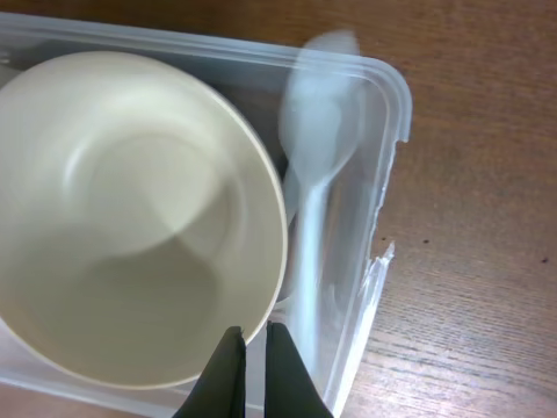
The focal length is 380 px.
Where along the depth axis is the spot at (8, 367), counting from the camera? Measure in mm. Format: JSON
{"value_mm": 316}

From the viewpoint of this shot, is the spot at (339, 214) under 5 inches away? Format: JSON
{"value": false}

